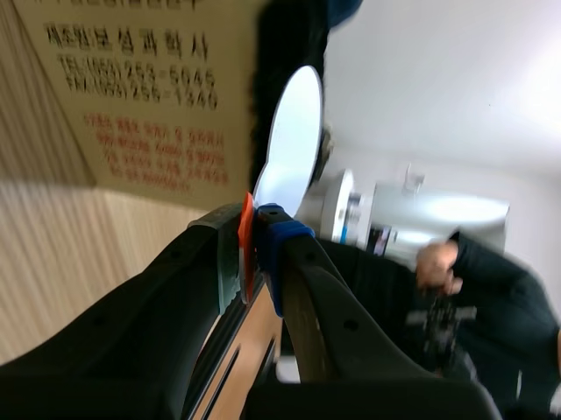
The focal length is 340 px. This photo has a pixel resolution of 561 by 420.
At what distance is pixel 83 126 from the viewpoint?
0.521 feet

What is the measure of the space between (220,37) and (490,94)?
1699 mm

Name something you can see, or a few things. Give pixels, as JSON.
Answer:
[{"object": "thin handle", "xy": [245, 237]}]

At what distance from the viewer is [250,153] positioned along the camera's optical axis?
135 mm

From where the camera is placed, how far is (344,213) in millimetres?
2323

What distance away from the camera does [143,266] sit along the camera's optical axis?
24.2 centimetres

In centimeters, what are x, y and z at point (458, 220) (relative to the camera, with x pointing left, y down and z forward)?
(-113.8, 8.0, 224.3)

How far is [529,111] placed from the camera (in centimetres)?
151.0

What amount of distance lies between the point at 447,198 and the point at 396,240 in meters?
0.438

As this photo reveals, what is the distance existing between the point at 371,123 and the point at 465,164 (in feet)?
2.353

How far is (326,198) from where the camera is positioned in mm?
2194

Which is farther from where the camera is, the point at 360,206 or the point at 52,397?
the point at 360,206

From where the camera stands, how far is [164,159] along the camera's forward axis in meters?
0.154

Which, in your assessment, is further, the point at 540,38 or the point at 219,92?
the point at 540,38

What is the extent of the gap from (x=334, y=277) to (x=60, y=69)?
143 millimetres

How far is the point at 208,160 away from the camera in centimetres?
14.5

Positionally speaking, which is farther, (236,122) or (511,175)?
(511,175)

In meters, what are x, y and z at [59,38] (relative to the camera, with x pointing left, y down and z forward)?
(0.088, -0.066, 0.131)
